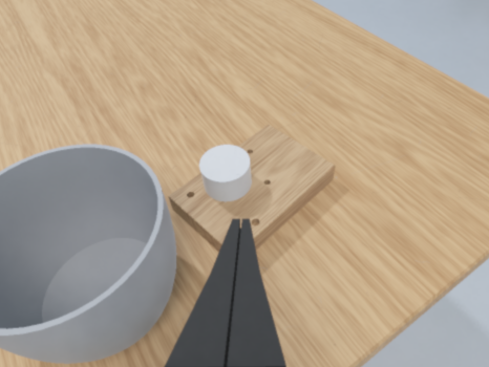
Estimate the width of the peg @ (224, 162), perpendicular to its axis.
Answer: Roughly 4.1 cm
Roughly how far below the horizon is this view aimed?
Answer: Roughly 50°
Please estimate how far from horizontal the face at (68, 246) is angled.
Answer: Roughly 69°
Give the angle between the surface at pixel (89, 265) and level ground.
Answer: Roughly 0°
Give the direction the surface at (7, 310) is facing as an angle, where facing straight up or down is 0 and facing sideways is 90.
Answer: Roughly 78°
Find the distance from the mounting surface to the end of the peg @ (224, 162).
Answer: Roughly 2.5 cm
